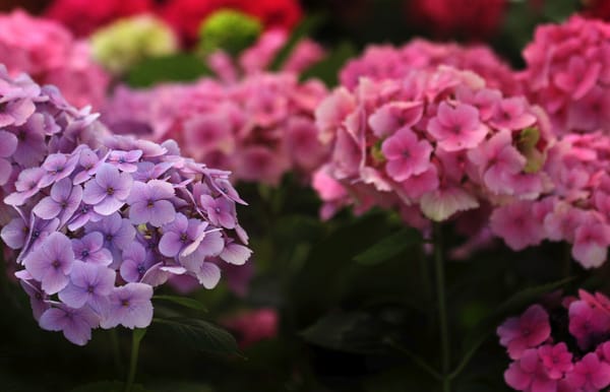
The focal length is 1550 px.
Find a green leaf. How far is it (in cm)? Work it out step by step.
Pixel: (201, 335)
Edges: (153, 319), (242, 355)
Size in the image = √((242 - 153)² + (355 - 319)²) = 96 px
Actual size ≈ 6.9 cm
Distance from the camera = focal length × actual size / size in the image = 1550 × 6.9 / 96 = 111.4 cm
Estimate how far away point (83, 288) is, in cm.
104.6
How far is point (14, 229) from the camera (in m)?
1.106
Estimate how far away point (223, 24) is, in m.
1.634
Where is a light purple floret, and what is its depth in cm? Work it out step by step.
Pixel: (128, 307)
Edges: (100, 324), (151, 292)
Size in the image = √((151 - 100)² + (324 - 292)²) = 60 px
Actual size ≈ 4.1 cm
Distance from the camera = focal length × actual size / size in the image = 1550 × 4.1 / 60 = 105.9 cm
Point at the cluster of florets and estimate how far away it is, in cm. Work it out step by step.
Pixel: (430, 146)
Edges: (326, 142), (548, 144)
Size in the image = √((548 - 326)² + (144 - 142)²) = 222 px
Actual size ≈ 17.4 cm
Distance from the camera = focal length × actual size / size in the image = 1550 × 17.4 / 222 = 121.5 cm
